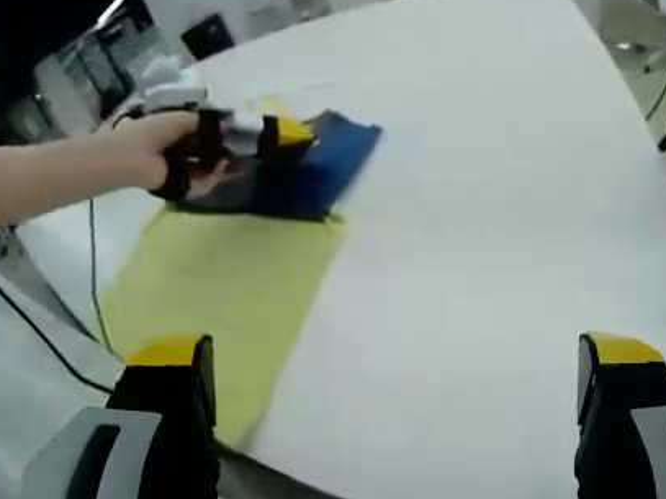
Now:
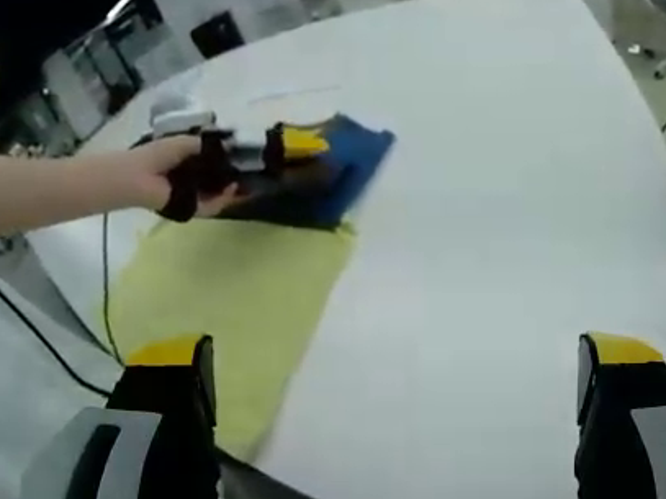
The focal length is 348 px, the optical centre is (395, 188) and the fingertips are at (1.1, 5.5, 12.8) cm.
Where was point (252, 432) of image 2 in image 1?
[245, 422]
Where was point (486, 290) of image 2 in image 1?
[475, 279]
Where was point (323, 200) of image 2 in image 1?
[313, 192]
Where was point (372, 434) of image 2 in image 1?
[365, 422]
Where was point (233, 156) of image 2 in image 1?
[228, 137]
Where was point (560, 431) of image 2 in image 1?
[554, 421]
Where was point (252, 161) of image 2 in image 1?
[247, 144]
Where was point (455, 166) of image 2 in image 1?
[443, 157]
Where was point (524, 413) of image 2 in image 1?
[517, 403]
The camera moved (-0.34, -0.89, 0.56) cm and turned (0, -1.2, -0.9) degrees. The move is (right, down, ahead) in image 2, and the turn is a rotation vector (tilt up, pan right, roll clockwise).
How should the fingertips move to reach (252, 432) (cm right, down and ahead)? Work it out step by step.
Same point in image 1: (245, 422)
Lens distortion: too large to triangulate
Depth by eye ≈ 20.4 cm
Right of the camera ≈ -11.1 cm
Down from the camera ≈ 19.0 cm
From the fingertips = (right, down, depth) − fingertips = (-11.1, 19.0, 20.4) − (1.1, 5.5, 12.8) = (-12.2, 13.5, 7.6) cm
Would the fingertips close on that exact spot? no
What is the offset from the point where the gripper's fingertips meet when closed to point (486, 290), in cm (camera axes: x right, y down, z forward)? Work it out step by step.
Same point in image 1: (475, 279)
Lens distortion: too large to triangulate
Depth by eye ≈ 25.2 cm
Right of the camera ≈ 7.0 cm
Down from the camera ≈ 7.8 cm
From the fingertips = (right, down, depth) − fingertips = (7.0, 7.8, 25.2) − (1.1, 5.5, 12.8) = (5.9, 2.3, 12.4) cm
Would the fingertips close on that exact spot? no
